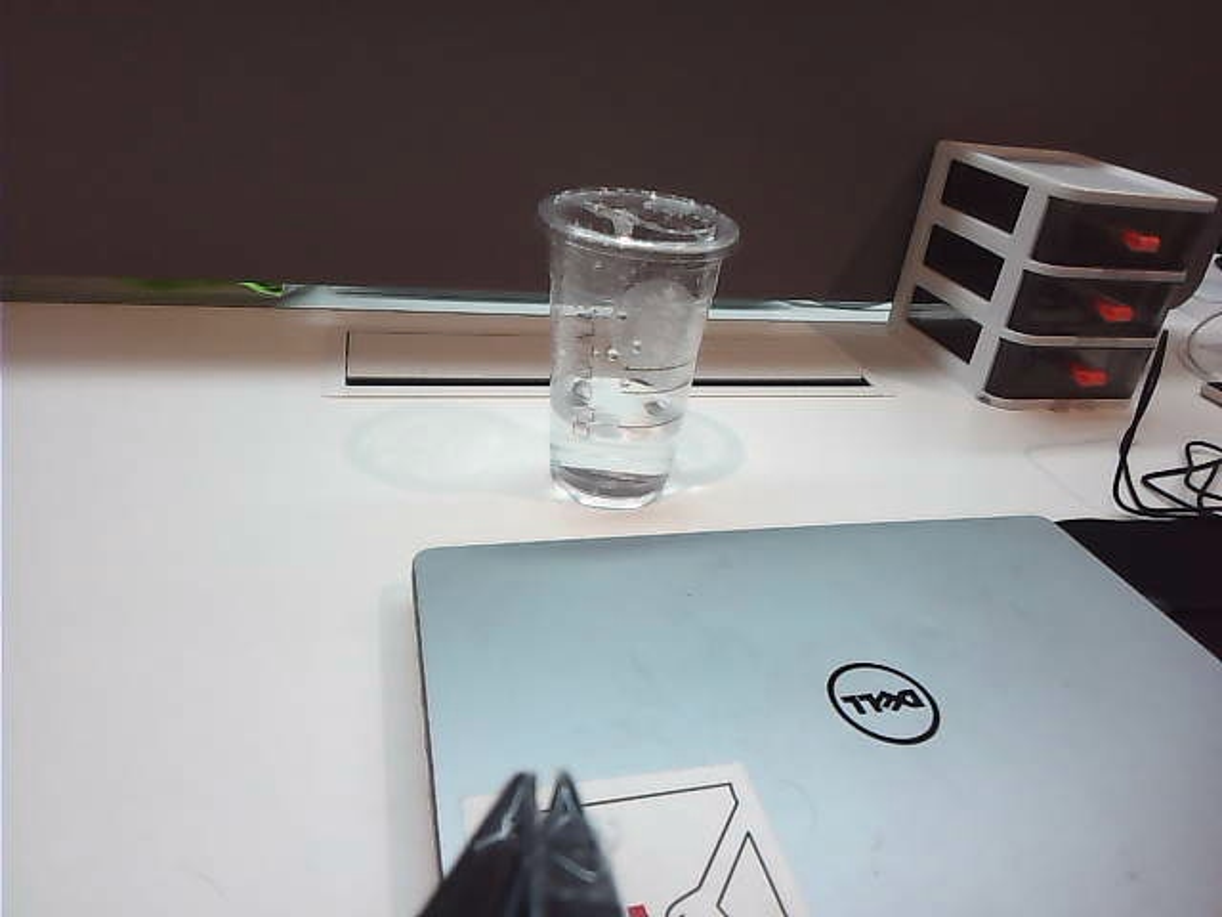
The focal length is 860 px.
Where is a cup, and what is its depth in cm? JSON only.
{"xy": [638, 256], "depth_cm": 37.9}
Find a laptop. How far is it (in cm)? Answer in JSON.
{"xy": [969, 726], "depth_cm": 31.6}
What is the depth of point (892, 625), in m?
0.363
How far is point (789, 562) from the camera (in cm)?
39.5
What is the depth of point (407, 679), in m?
0.330
